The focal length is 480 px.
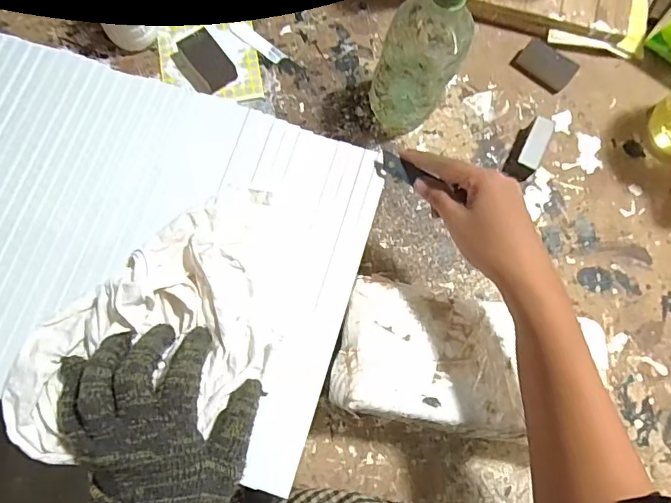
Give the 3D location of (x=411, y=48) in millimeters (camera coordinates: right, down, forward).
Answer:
(70, -187, 448)

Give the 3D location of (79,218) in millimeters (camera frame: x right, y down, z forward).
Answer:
(-217, -28, 404)

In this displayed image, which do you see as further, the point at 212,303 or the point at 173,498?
the point at 212,303

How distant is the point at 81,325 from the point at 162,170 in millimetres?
150

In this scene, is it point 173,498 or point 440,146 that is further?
point 440,146

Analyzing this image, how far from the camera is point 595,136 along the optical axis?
0.597 m

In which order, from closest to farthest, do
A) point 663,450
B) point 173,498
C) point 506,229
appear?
1. point 173,498
2. point 506,229
3. point 663,450

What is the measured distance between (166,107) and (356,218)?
19.7 cm

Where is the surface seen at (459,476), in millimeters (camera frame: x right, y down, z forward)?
(124, 226, 490)

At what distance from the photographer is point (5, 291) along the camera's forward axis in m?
0.373

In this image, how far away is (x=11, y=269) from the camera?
381 mm

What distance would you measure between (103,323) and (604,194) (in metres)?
0.551

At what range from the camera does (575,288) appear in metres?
0.550

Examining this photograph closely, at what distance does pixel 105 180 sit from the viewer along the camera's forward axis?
0.414 m

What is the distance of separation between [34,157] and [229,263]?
0.201 meters

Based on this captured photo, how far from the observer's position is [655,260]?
22.33 inches

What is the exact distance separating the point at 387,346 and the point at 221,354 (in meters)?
0.144

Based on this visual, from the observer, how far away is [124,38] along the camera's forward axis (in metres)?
0.541

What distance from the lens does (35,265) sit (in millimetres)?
387

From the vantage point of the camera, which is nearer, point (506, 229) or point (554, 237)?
point (506, 229)

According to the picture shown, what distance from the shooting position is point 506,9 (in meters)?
0.589

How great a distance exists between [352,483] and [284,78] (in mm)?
455

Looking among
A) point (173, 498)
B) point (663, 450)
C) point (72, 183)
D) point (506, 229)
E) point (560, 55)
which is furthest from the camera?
point (560, 55)
